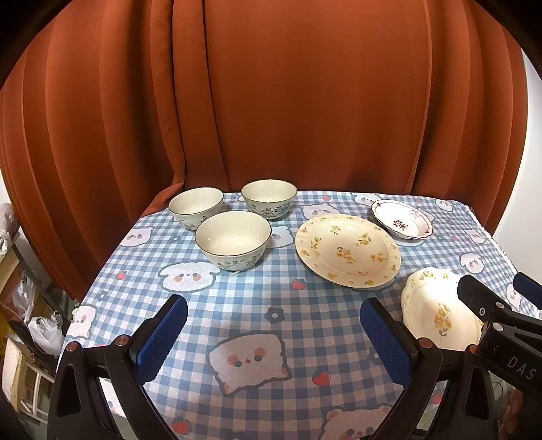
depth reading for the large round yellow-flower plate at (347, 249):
39.1 centimetres
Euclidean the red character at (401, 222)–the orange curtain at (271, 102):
44.6 centimetres
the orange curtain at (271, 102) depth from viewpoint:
42.9 centimetres
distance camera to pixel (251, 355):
23.9 centimetres
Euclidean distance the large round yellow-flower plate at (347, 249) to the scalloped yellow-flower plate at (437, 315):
21.9 centimetres
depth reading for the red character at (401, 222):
46.9 centimetres
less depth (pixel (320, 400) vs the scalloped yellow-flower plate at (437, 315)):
pixel (320, 400)
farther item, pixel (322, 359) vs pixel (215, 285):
pixel (215, 285)
